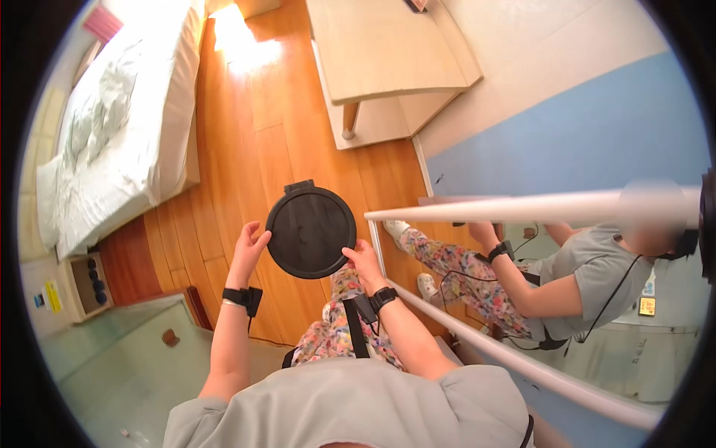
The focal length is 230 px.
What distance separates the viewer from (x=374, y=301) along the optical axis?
492 millimetres

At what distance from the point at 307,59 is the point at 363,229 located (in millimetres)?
1015

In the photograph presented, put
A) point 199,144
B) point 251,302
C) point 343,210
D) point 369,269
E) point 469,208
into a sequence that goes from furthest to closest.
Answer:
point 199,144
point 469,208
point 343,210
point 369,269
point 251,302

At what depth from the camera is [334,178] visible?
1107mm

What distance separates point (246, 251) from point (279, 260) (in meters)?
0.101

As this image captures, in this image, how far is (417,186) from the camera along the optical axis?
118.6 cm

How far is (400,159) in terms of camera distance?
1.165 meters

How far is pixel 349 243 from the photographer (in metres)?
0.582

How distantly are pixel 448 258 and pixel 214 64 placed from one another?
1.696 meters

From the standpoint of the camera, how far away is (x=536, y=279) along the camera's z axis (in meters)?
0.560

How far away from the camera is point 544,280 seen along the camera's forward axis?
51.5cm

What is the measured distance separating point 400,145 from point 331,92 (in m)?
0.695

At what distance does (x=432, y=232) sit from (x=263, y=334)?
1.119 metres

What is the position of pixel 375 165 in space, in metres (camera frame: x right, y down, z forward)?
(0.041, -0.307, 1.151)

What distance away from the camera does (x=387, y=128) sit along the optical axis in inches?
40.80

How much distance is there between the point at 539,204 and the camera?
56.8 cm

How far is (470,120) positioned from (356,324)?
0.712 m

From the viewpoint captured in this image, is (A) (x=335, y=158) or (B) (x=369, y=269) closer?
(B) (x=369, y=269)

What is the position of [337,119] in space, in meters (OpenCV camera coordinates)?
(-0.146, -0.508, 1.014)

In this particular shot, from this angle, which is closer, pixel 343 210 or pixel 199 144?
pixel 343 210

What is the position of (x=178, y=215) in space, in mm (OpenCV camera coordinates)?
(-1100, -59, 997)

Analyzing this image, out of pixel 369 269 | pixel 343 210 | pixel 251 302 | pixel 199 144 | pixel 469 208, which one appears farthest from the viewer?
pixel 199 144

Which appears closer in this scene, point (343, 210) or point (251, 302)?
point (251, 302)
